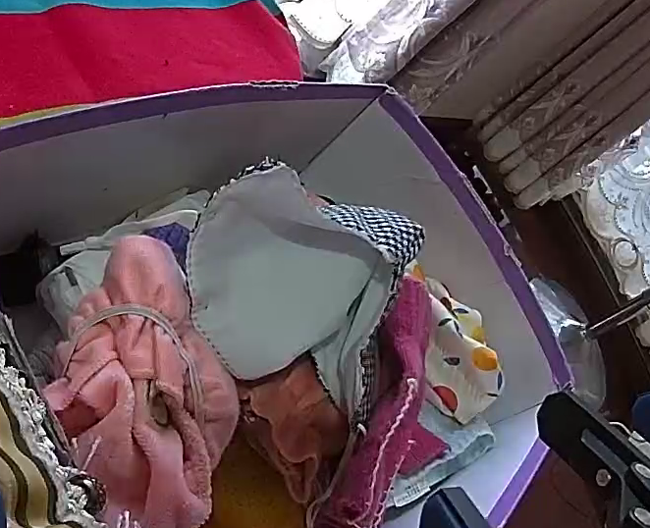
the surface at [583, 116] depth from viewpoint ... 5.1 feet
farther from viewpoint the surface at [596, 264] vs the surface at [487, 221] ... The surface at [596, 264]
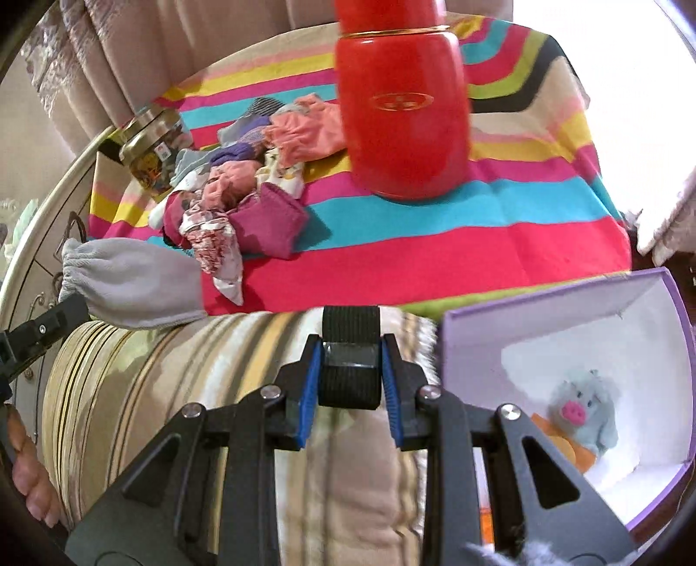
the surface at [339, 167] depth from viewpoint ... 1.0 feet
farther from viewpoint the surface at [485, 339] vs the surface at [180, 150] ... The surface at [180, 150]
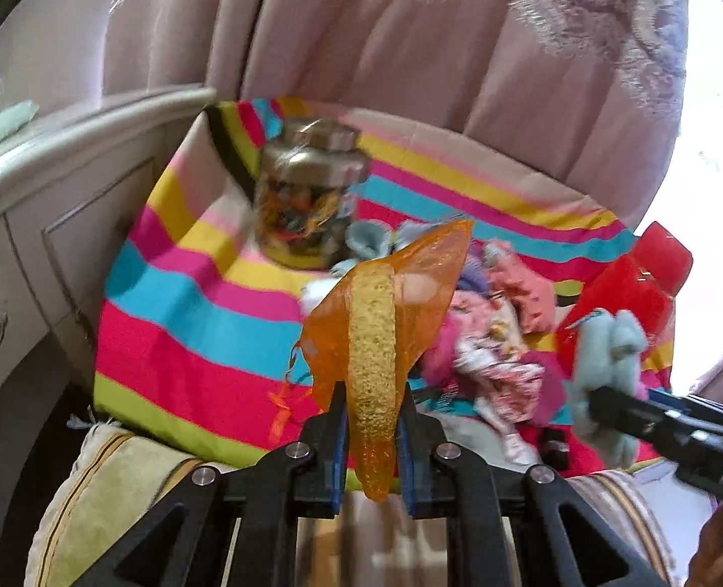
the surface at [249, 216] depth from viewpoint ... 1.3 feet
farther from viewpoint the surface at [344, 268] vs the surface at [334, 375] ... The surface at [344, 268]
